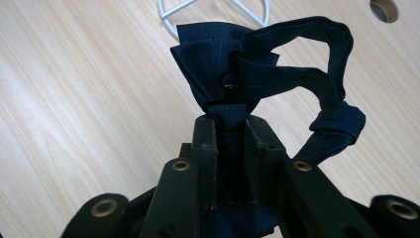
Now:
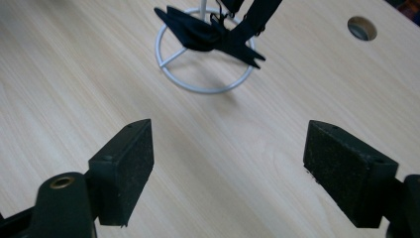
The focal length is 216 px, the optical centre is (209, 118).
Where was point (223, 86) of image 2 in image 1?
hidden
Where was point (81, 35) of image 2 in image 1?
out of view
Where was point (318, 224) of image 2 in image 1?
hidden
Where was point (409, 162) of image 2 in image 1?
[412, 153]
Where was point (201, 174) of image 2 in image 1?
hidden
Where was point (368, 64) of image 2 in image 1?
[385, 48]
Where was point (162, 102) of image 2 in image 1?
[161, 59]
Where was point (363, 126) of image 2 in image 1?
[371, 111]
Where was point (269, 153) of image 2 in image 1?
[274, 128]
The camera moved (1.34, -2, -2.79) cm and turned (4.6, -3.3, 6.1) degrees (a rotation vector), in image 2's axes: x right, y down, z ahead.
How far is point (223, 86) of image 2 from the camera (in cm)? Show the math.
Match in image 1: hidden, so can't triangulate
Depth by eye ~ 28.0 cm
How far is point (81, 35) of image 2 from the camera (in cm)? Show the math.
Match in image 1: out of view, so can't triangulate
Depth by eye ~ 28.4 cm
